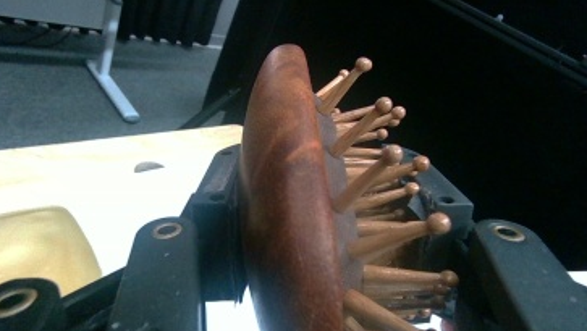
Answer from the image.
For this image, determine the depth of the spot at pixel (133, 46). A rough figure will do. -> Approximately 2071 mm.
i need the depth for the spot at pixel (482, 47)
A rough figure will do. -> Approximately 1002 mm.
Along the viewing direction, how far away is the spot at pixel (71, 10)? A rough figure will do. -> 1432 mm, roughly.
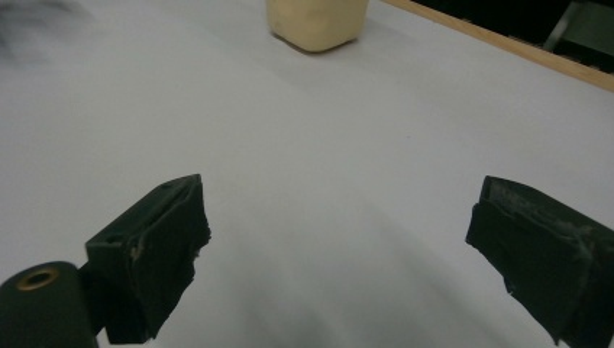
For this image, determine the depth of the spot at pixel (177, 231). A rough figure will do. -> Approximately 74 mm.
i need the depth for the spot at pixel (374, 186)
A rough figure will do. -> Approximately 203 mm.
Along the viewing direction, how far away is the spot at pixel (196, 121)? A rough figure will do. -> 234 mm, roughly.
